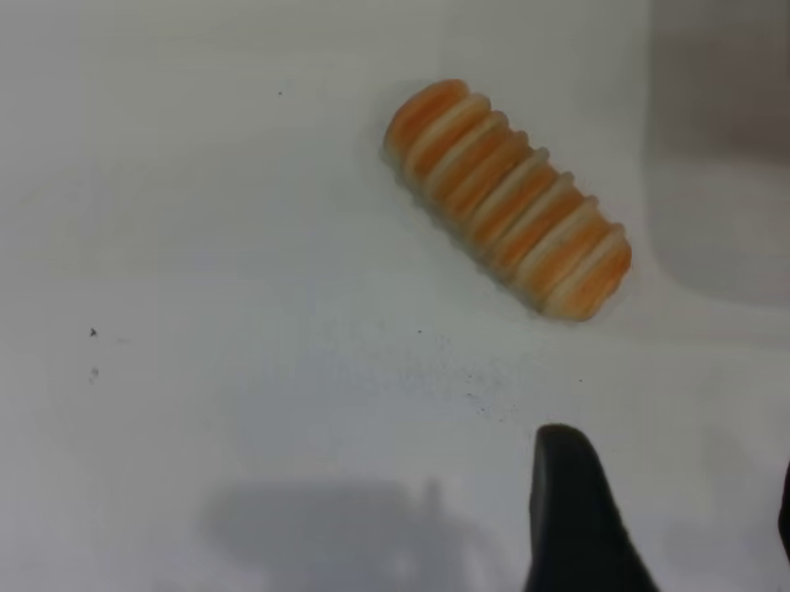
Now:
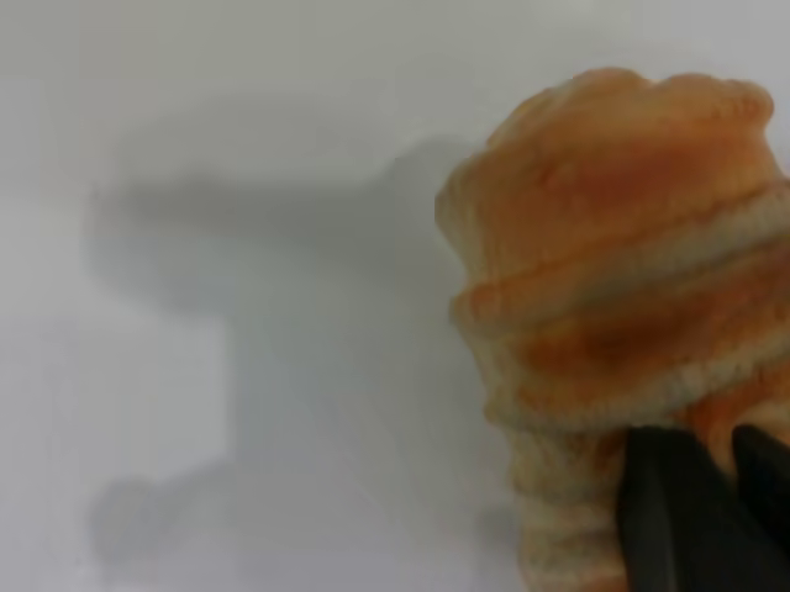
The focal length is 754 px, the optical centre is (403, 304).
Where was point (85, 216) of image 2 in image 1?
[312, 126]
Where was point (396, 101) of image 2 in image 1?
[406, 60]
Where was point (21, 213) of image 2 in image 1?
[291, 130]
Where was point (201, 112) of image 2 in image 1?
[338, 83]
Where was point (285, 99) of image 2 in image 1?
[366, 71]
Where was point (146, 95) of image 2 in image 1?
[318, 83]
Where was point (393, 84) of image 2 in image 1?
[403, 55]
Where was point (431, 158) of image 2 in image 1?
[425, 76]
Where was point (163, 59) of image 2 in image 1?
[320, 70]
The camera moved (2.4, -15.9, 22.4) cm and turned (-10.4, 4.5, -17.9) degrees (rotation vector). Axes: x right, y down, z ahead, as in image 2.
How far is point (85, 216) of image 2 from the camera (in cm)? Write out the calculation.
Same point in image 1: (312, 126)
Lens distortion: small
Corrected for the turn = (312, 126) rotated by (10.4, -4.5, 17.9) degrees = (330, -58)
Disparity in y = -58 - 216 = -274 px
Pixels from centre = -58 - 304 = -362 px
Depth = (focal length · move down - pixels from centre · move ahead) / disparity = (754 · (-15.9) - (-362) · 22.4) / (-274) = (-11988.6 - (-8108.8)) / (-274) = -3879.8 / (-274) = 14.2 cm
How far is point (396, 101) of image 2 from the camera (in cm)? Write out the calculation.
Same point in image 1: (406, 60)
Lens distortion: small
Corrected for the turn = (406, 60) rotated by (10.4, -4.5, 17.9) degrees = (449, -95)
Disparity in y = -95 - 101 = -196 px
Pixels from centre = -95 - 304 = -399 px
Depth = (focal length · move down - pixels from centre · move ahead) / disparity = (754 · (-15.9) - (-399) · 22.4) / (-196) = (-11988.6 - (-8937.6)) / (-196) = -3051 / (-196) = 15.6 cm
